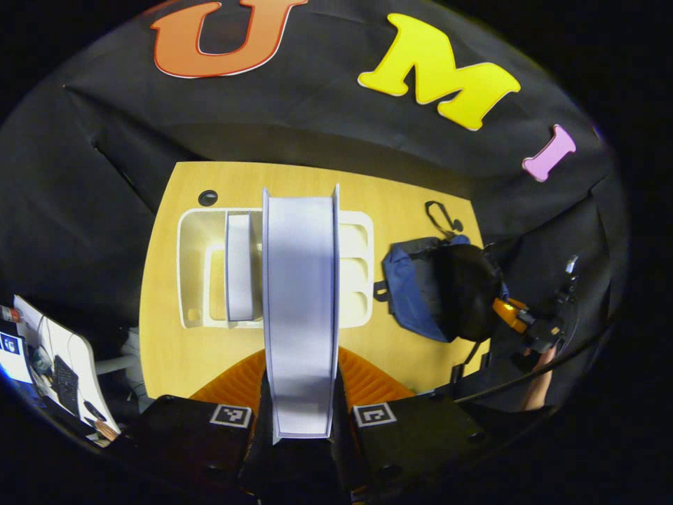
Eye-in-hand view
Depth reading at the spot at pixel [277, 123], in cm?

42.5

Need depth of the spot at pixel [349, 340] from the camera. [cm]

51.3

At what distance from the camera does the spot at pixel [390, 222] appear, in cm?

64.9

